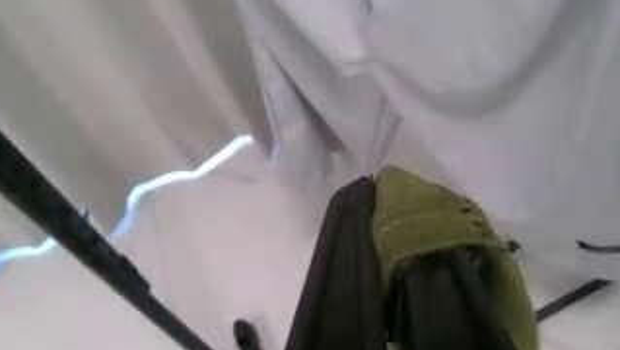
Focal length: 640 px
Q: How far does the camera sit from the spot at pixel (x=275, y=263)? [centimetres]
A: Around 128.6 centimetres
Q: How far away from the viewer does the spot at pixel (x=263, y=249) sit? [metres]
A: Around 1.317 metres
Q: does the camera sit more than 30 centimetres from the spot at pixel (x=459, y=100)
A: Yes
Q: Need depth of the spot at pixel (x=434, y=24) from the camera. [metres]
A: Around 0.570 metres
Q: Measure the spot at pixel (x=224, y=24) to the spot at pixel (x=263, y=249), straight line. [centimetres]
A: Around 46.3 centimetres
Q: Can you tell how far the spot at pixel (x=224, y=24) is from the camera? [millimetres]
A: Around 1278 millimetres
